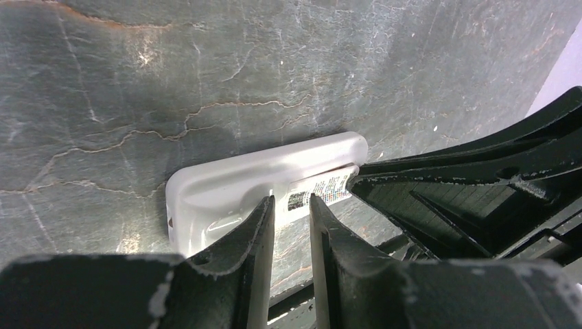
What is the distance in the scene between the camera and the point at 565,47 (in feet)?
1.89

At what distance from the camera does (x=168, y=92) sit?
0.370 ft

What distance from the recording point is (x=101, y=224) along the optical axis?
4.67 inches

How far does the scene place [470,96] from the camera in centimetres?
34.0

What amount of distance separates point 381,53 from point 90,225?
0.600 feet

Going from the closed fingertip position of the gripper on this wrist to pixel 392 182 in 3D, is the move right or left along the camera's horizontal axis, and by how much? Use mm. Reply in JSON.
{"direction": "right", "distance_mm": 56}

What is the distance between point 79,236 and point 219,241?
0.07 meters

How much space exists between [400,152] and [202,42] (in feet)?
0.71

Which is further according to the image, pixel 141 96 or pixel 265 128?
pixel 265 128

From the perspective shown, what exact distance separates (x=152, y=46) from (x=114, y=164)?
0.05 m

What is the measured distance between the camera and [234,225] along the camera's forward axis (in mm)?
104

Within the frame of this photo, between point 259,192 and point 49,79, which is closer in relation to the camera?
point 49,79

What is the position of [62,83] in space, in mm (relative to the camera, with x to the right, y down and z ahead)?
(-72, -25, 91)

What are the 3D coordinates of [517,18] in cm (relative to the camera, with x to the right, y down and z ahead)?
(24.7, -16.4, 32.6)

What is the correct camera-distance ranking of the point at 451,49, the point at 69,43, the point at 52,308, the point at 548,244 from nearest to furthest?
1. the point at 52,308
2. the point at 69,43
3. the point at 548,244
4. the point at 451,49

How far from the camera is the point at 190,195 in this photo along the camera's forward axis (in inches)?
4.77

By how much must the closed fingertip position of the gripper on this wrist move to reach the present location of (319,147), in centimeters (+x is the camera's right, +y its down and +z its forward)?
(1.6, -3.0, 2.0)

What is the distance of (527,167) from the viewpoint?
0.419 feet

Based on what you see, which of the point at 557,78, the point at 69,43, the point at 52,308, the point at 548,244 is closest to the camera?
the point at 52,308

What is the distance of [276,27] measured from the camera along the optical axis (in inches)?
5.18

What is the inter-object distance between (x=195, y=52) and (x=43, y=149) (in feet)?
0.20

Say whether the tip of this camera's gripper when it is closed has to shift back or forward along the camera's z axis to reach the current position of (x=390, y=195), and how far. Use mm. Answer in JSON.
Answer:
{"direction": "forward", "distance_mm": 19}

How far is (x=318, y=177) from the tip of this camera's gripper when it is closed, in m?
0.03

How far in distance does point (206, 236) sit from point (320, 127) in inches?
3.68

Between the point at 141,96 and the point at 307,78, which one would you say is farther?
the point at 307,78

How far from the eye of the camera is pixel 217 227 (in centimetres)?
13.5

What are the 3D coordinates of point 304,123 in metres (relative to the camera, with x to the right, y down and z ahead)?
(0.005, -0.024, 0.172)
